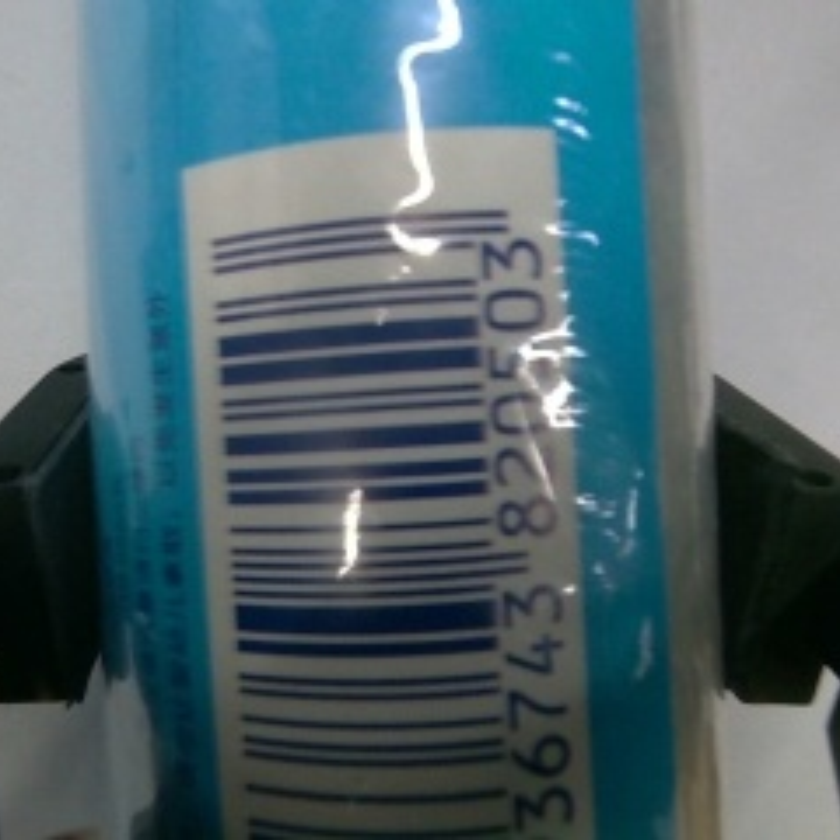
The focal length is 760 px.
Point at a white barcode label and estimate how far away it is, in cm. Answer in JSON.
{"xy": [383, 327], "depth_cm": 6.3}
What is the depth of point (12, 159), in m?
0.098
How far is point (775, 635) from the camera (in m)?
0.078
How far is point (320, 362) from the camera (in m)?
0.064
